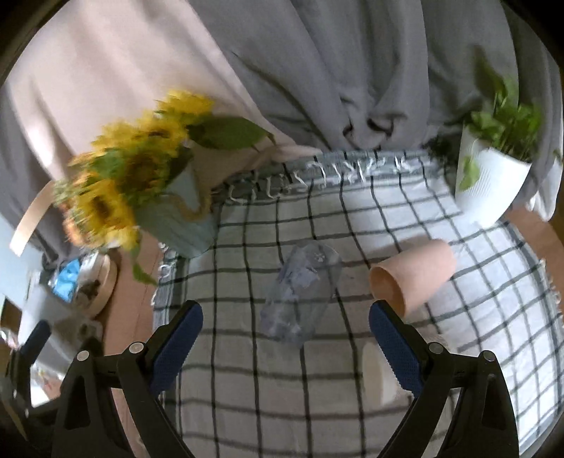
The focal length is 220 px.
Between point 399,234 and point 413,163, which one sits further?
point 413,163

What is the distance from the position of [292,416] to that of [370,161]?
44.8 centimetres

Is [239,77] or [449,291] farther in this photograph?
[239,77]

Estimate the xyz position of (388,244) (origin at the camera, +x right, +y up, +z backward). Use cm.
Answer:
(16.0, -0.4, -30.9)

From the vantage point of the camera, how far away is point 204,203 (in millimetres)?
335

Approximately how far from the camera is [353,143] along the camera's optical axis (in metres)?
0.383

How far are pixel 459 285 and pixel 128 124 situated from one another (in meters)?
0.518

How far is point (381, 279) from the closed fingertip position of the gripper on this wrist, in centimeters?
16.6

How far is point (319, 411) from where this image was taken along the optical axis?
0.192 m

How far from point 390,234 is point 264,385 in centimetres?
28.8

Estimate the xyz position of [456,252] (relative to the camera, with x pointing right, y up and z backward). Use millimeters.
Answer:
(272, -16, -266)

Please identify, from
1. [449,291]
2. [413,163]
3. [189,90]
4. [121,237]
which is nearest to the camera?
[121,237]

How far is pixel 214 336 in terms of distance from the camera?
0.278 meters

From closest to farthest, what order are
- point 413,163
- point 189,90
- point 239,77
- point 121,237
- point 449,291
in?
1. point 121,237
2. point 449,291
3. point 189,90
4. point 239,77
5. point 413,163

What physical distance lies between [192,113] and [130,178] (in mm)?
120

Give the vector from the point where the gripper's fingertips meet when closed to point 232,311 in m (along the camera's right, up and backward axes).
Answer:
(-0.078, -0.066, -0.170)

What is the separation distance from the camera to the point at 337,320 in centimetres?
26.0

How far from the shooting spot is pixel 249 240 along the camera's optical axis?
38.1 cm

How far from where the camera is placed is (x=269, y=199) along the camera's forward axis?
437 mm

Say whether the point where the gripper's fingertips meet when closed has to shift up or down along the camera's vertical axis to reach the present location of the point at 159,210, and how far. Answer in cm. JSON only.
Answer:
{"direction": "up", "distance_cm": 8.0}

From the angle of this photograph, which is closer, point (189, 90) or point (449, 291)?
point (449, 291)

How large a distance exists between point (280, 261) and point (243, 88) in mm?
335

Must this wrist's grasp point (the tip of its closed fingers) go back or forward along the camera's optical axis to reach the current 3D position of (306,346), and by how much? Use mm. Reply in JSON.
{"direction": "forward", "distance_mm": 118}

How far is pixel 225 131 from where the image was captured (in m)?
0.291

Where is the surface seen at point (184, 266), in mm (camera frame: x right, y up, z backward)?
(-192, -48, -379)

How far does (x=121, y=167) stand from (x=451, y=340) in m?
0.446

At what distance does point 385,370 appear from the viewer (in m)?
0.154
